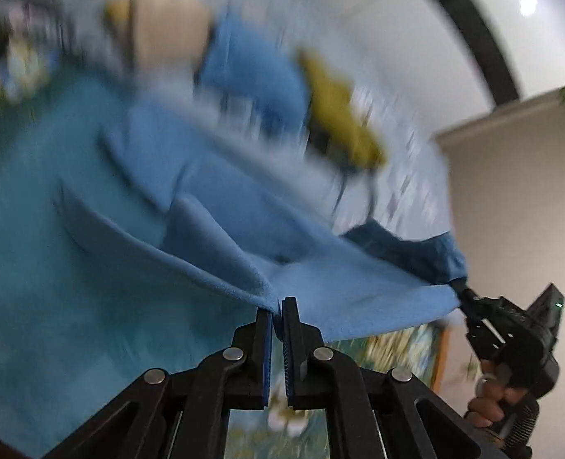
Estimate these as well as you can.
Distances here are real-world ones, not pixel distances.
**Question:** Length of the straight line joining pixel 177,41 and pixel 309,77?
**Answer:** 27 centimetres

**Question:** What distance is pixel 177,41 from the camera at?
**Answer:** 31 centimetres

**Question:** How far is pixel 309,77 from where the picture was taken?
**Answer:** 46 centimetres

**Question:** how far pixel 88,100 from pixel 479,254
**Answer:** 272 centimetres

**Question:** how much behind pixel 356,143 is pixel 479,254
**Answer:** 139 centimetres

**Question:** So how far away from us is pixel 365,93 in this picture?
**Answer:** 83 centimetres

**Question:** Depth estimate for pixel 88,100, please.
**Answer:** 28 centimetres

